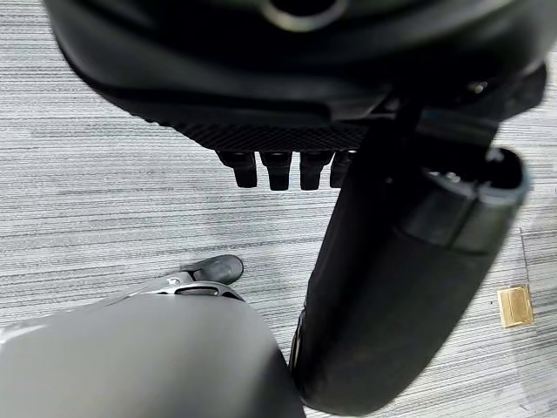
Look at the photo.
### How far does the surface at <174, 336> lie from the point of view of this shot?
[A] 25.9 centimetres
[B] 11.9 centimetres
B

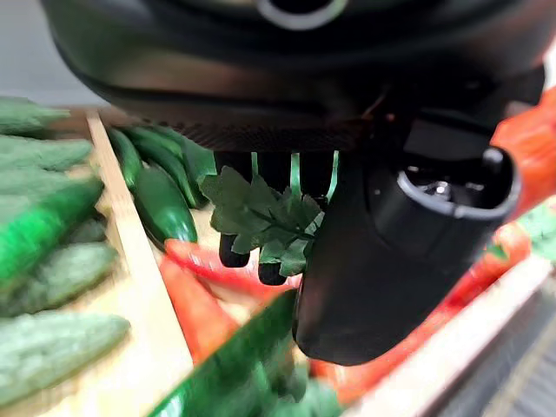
### How far does the surface at <97, 63> lie from the point of view of this shot?
[A] 10.0 centimetres
[B] 2.3 centimetres
[C] 4.8 centimetres
[D] 1.1 centimetres
C

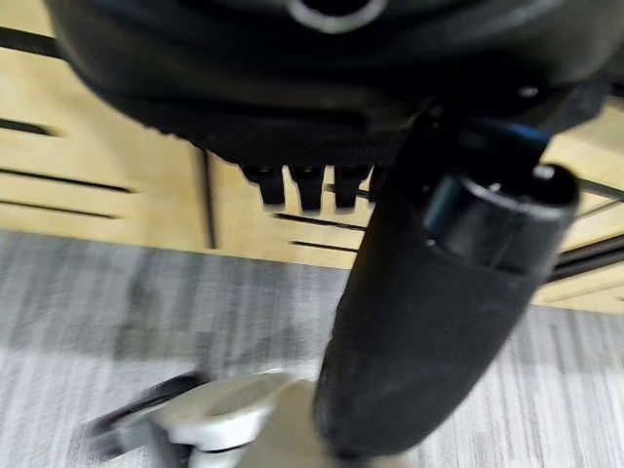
### How far does the surface at <505, 372> lie from the point of view of this shot?
[A] 167.3 centimetres
[B] 347.9 centimetres
[C] 723.2 centimetres
[D] 80.5 centimetres
D

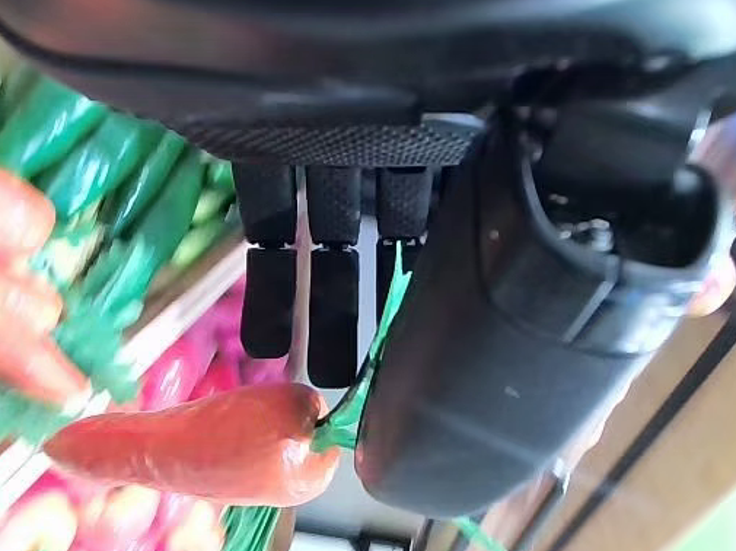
### How far does the surface at <404, 232> lie from the point of view of this shot?
[A] 3.0 centimetres
[B] 1.4 centimetres
[C] 14.7 centimetres
[D] 6.7 centimetres
C

